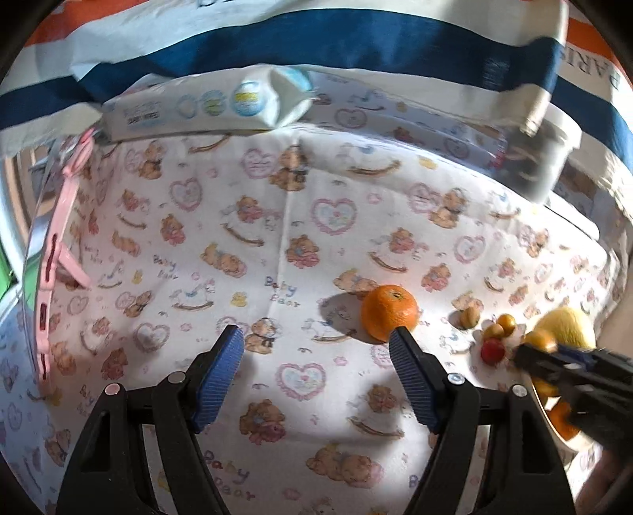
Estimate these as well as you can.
distance camera to the spot at pixel x=437, y=135: 236 millimetres
the spot at pixel x=319, y=414 range from camera: 143 millimetres
camera range to the spot at pixel x=272, y=364: 171 millimetres
the spot at pixel x=166, y=420 depth value: 48 millimetres
